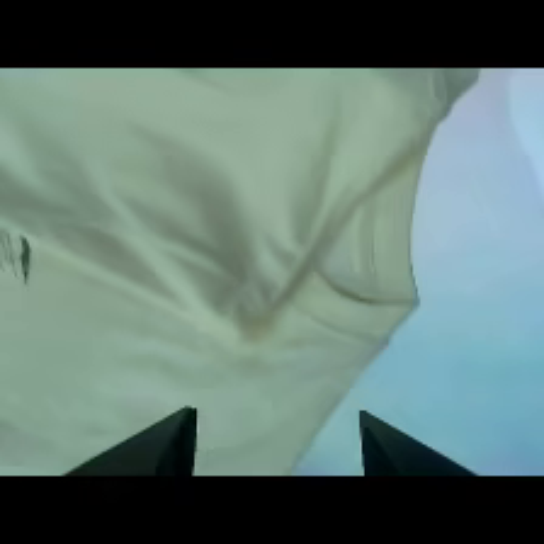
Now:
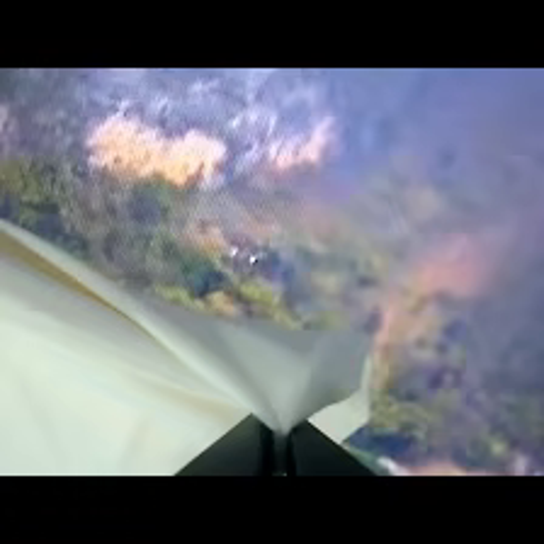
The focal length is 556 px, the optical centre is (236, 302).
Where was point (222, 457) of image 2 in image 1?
on the gripper
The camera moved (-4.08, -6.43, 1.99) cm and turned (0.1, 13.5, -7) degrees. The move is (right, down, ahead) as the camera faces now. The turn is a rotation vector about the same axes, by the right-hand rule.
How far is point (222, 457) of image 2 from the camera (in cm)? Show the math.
Match in image 1: it moves with the camera, so can't triangulate
Depth by eye: about 12.4 cm
